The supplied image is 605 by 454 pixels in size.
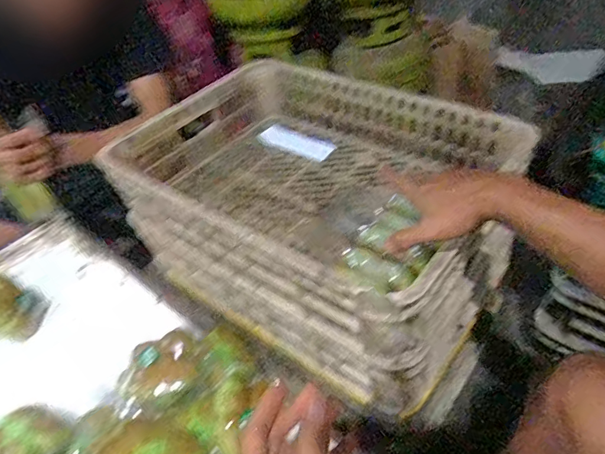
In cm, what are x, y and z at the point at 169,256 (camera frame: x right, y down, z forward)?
(-23.6, 5.2, 84.3)

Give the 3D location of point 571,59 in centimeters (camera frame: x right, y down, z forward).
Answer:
(62.5, -39.0, 102.1)

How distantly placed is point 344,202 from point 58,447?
565mm

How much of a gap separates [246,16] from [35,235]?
28.61 inches

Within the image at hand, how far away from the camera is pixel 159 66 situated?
3.214 feet

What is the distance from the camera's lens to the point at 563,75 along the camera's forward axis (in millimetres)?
1096

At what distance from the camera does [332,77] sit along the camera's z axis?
2.915 feet

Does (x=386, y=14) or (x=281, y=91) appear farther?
(x=386, y=14)

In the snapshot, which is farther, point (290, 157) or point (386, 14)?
point (386, 14)

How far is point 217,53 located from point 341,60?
1.034 feet

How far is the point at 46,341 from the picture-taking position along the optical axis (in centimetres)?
96.0

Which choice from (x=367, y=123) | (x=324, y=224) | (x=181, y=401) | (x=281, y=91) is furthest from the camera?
(x=281, y=91)

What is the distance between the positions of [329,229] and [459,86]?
2.600ft

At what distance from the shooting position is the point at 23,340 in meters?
0.961

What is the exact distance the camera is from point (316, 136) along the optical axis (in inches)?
37.98

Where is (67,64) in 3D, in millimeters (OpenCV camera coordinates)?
(-458, -318, 935)

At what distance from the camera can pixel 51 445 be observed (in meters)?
0.656

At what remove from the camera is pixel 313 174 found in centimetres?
89.3

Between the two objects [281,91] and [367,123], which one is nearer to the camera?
[367,123]

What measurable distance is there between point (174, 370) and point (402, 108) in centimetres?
58.1

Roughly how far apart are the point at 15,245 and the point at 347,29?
96.2 cm

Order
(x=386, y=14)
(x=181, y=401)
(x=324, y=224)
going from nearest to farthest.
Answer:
(x=181, y=401), (x=324, y=224), (x=386, y=14)

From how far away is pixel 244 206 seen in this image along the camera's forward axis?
85.1cm
